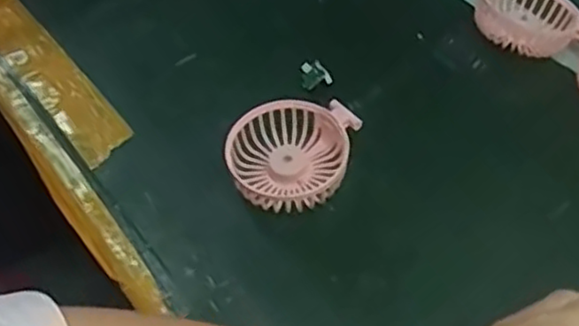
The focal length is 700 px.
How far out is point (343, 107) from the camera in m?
0.538

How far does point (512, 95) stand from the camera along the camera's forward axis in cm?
57.1

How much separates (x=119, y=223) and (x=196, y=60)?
170 mm

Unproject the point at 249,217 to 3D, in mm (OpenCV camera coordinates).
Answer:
(-29, 40, 522)

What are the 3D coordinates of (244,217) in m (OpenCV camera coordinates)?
(-0.033, 0.040, 0.522)

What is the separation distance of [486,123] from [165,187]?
0.255 meters

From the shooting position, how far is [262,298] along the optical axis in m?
0.486

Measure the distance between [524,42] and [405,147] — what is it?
157mm

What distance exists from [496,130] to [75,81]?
1.142ft

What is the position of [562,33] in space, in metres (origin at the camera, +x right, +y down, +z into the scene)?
(0.235, -0.112, 0.595)

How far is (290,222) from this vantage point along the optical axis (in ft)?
1.707

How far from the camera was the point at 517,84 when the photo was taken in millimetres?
578

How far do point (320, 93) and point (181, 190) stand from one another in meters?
0.144

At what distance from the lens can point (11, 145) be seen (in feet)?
2.328

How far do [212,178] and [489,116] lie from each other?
224 mm

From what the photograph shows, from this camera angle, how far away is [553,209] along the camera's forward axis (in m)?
0.510

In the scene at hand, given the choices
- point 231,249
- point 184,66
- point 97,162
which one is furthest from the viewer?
point 184,66

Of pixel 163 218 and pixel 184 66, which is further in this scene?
pixel 184 66

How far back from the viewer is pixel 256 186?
0.530 meters

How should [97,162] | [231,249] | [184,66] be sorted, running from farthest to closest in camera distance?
1. [184,66]
2. [97,162]
3. [231,249]

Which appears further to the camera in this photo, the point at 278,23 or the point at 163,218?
the point at 278,23

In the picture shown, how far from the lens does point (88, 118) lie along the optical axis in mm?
568

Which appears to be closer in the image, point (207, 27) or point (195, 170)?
point (195, 170)
